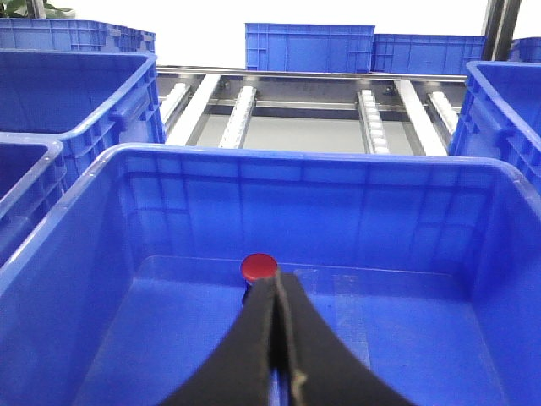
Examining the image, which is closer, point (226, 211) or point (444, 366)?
point (444, 366)

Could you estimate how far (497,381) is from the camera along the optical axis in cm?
40.2

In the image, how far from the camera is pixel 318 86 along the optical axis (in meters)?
1.09

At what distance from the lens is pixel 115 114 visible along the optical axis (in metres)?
0.57

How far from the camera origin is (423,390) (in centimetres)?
39.9

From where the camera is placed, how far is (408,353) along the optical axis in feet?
1.42

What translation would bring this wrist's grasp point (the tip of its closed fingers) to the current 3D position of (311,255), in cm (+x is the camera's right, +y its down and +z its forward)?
(5.1, 4.6, 40.2)

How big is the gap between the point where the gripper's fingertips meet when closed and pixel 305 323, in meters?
0.03

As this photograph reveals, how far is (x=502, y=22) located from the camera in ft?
5.47

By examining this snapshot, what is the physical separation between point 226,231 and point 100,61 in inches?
17.23

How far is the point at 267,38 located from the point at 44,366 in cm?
129.0

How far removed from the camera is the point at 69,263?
0.37m

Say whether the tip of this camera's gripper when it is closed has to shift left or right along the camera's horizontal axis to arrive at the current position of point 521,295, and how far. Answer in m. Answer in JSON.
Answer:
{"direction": "right", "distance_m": 0.226}

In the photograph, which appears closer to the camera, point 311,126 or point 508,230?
point 508,230

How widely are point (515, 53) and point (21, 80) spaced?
71.93 inches

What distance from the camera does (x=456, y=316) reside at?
467 mm

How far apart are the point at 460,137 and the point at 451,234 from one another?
301mm

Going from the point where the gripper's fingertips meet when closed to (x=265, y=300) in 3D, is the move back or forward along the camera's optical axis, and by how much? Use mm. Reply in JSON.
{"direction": "back", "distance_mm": 20}

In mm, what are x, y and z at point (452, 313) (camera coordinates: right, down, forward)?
(207, 134, 470)

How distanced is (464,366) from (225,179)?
12.24 inches

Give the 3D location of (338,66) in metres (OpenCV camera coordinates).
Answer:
(0.244, -0.437, 1.439)

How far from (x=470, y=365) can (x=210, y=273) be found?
11.86 inches

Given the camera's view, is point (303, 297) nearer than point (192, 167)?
Yes

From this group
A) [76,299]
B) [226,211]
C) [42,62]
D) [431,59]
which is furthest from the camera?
[431,59]

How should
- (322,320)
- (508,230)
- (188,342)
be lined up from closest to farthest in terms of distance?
(322,320), (508,230), (188,342)

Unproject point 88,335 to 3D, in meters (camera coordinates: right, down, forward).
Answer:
(-0.174, 0.138, 0.408)

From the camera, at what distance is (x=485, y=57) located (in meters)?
1.75
